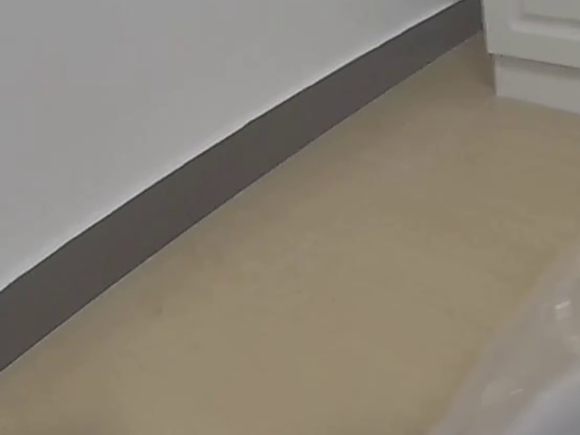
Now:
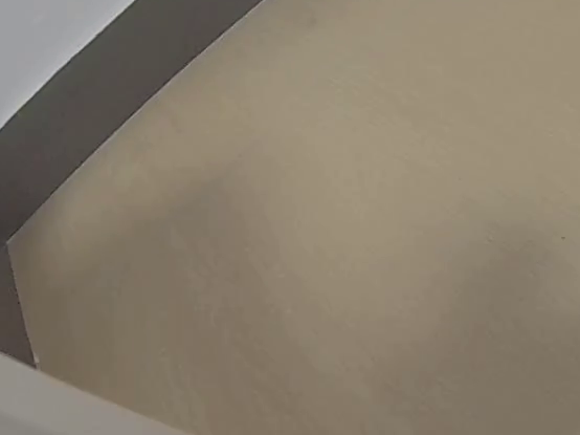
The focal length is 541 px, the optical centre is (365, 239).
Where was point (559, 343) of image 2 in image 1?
out of view
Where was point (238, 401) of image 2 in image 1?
out of view
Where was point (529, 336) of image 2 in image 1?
out of view
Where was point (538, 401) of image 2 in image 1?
out of view
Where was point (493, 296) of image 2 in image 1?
out of view
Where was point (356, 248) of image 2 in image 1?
out of view
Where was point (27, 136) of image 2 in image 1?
out of view
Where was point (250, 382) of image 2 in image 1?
out of view
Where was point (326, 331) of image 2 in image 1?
out of view
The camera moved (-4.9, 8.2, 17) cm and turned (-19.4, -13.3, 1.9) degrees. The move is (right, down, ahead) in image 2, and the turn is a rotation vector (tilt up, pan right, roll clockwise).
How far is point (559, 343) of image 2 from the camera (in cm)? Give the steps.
Same point in image 1: out of view, so can't triangulate
Depth ≈ 27.4 cm
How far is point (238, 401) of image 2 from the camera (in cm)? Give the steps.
Same point in image 1: out of view, so can't triangulate
Depth ≈ 33.0 cm
